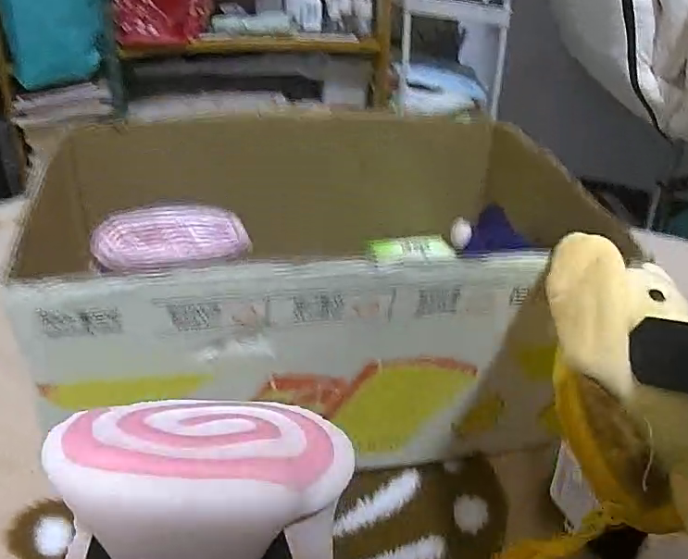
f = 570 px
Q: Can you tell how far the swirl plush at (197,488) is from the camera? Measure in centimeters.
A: Approx. 9.4 centimeters.
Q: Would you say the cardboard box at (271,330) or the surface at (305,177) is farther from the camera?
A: The surface at (305,177).
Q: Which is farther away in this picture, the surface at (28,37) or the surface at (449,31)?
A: The surface at (449,31).
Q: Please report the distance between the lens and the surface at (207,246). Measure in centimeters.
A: Approx. 15.9 centimeters.
